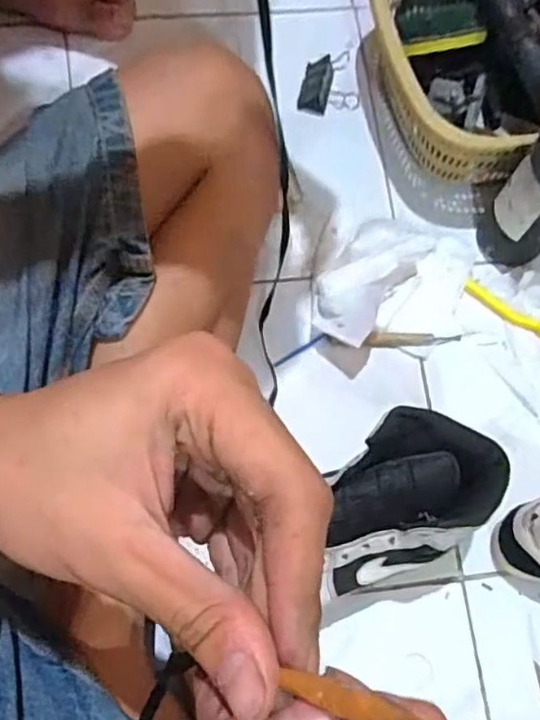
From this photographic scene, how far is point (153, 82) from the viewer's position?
0.460m

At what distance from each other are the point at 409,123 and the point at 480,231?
4.83 inches

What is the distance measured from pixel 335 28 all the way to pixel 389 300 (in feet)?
1.032

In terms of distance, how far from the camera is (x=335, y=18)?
2.543 ft

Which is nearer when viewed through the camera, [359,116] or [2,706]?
[2,706]

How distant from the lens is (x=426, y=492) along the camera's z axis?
46.2 cm

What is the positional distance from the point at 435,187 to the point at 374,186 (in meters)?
0.061

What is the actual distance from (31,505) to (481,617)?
476mm

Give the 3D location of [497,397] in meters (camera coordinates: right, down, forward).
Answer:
(0.212, 0.042, 0.607)

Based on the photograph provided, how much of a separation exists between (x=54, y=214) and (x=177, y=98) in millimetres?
107

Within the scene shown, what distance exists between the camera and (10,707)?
0.361 meters

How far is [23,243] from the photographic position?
0.444 metres

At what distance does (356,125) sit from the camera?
723mm

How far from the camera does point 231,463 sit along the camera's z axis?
15.5 cm

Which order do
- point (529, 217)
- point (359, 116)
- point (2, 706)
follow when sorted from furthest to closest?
point (359, 116)
point (529, 217)
point (2, 706)

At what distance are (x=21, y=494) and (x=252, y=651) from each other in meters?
0.073

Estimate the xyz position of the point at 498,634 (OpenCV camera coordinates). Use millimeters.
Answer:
(198, 240, 515)

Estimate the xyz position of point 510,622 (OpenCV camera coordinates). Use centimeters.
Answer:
(20.9, 22.9, 51.7)

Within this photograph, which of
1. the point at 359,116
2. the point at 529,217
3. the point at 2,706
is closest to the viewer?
the point at 2,706

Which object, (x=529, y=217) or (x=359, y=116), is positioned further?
(x=359, y=116)

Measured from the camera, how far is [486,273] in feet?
2.162

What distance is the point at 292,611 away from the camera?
5.65 inches
